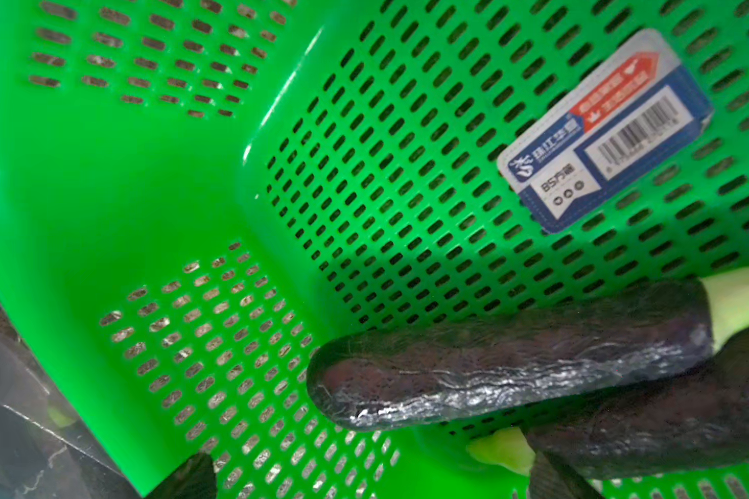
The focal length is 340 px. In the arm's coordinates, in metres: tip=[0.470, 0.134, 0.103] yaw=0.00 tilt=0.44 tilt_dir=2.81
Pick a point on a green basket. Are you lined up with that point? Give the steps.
Green basket: at (96, 170)
Where the gripper would land: (414, 385)
Gap right in the image ≈ -0.110 m
Gap up in the image ≈ 0.071 m
Image right, in the arm's axes = (cos(yaw), sin(yaw)) = (cos(0.00), sin(0.00)) = (1.000, 0.000)
Image up, in the arm's axes = (-sin(yaw), cos(yaw)) = (0.000, 1.000)
Move = gap right × image right + gap up × image up = -0.110 × (1.000, 0.000) + 0.071 × (0.000, 1.000) = (-0.110, 0.071) m
Target = tip + move = (0.470, 0.134) + (-0.110, 0.071) = (0.360, 0.205) m
Length of the move = √((-0.110)² + 0.071²) = 0.131 m
Lined up (within 0.02 m)? 0.131 ≥ 0.02, so no
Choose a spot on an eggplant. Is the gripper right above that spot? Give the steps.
Eggplant: at (510, 367)
Where the gripper would land: (414, 385)
Gap right in the image ≈ 0.032 m
Gap up in the image ≈ 0.012 m
Image right, in the arm's axes = (cos(yaw), sin(yaw)) = (cos(0.00), sin(0.00)) = (1.000, 0.000)
Image up, in the arm's axes = (-sin(yaw), cos(yaw)) = (0.000, 1.000)
Move = gap right × image right + gap up × image up = 0.032 × (1.000, 0.000) + 0.012 × (0.000, 1.000) = (0.032, 0.012) m
Target = tip + move = (0.470, 0.134) + (0.032, 0.012) = (0.502, 0.146) m
Length of the move = √(0.032² + 0.012²) = 0.034 m
Lined up (within 0.02 m)? 0.034 ≥ 0.02, so no
